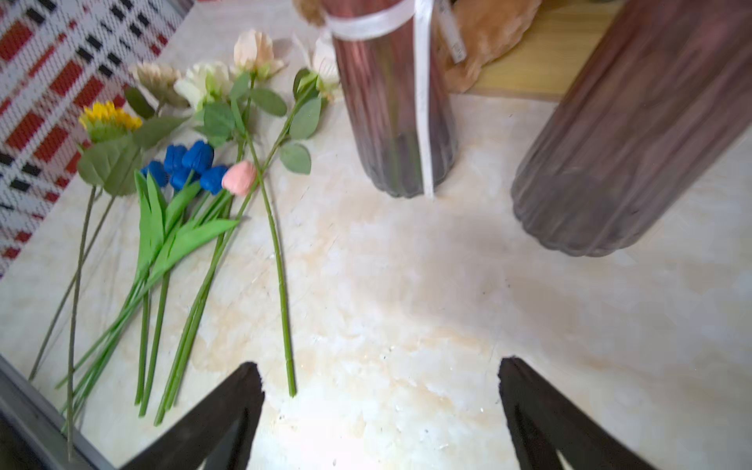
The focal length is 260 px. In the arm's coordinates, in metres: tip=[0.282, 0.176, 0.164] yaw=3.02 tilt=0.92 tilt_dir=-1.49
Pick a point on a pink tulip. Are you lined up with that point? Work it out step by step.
Pink tulip: at (239, 178)
Where the gripper would land, going straight down: (424, 369)
Gap right in the image ≈ -0.219 m
Gap up in the image ≈ 0.201 m
Image right, in the arm's axes = (cos(yaw), sin(yaw)) = (cos(3.02), sin(3.02)) = (-0.993, 0.121)
Image up, in the arm's axes = (-sin(yaw), cos(yaw)) = (-0.121, -0.993)
Move = gap right × image right + gap up × image up = -0.219 × (-0.993, 0.121) + 0.201 × (-0.121, -0.993) = (0.193, -0.226) m
New position = tip + move = (0.282, 0.176) + (0.193, -0.226) = (0.475, -0.050) m
Length of the move = √(0.193² + (-0.226)²) = 0.297 m
Lined up (within 0.02 m)? 0.297 ≥ 0.02, so no
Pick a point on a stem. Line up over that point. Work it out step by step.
Stem: at (165, 278)
Where the gripper would land, going straight down: (424, 369)
Gap right in the image ≈ -0.329 m
Gap up in the image ≈ 0.095 m
Image right, in the arm's axes = (cos(yaw), sin(yaw)) = (cos(3.02), sin(3.02)) = (-0.993, 0.121)
Image up, in the arm's axes = (-sin(yaw), cos(yaw)) = (-0.121, -0.993)
Move = gap right × image right + gap up × image up = -0.329 × (-0.993, 0.121) + 0.095 × (-0.121, -0.993) = (0.315, -0.134) m
New position = tip + move = (0.282, 0.176) + (0.315, -0.134) = (0.597, 0.042) m
Length of the move = √(0.315² + (-0.134)²) = 0.342 m
Lined up to begin with (within 0.02 m)? 0.342 ≥ 0.02, so no
